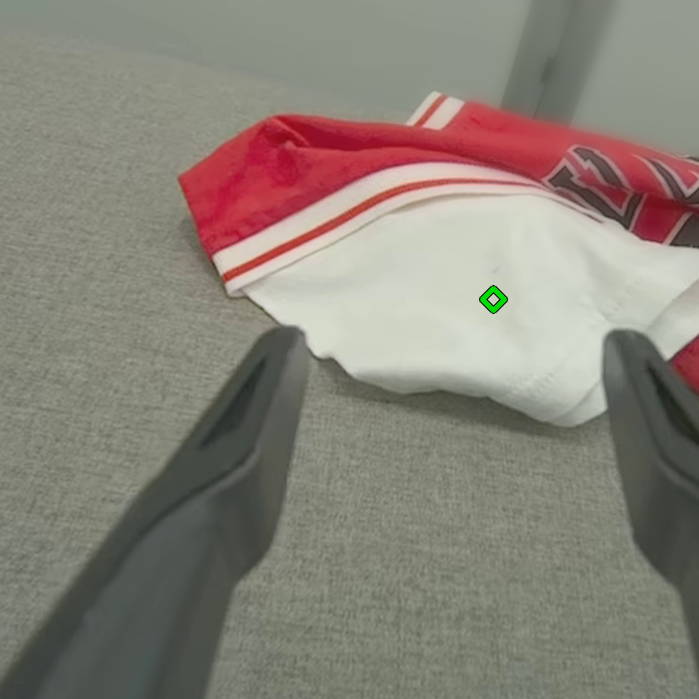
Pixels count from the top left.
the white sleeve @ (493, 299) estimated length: 135 millimetres
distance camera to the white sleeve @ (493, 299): 244 millimetres
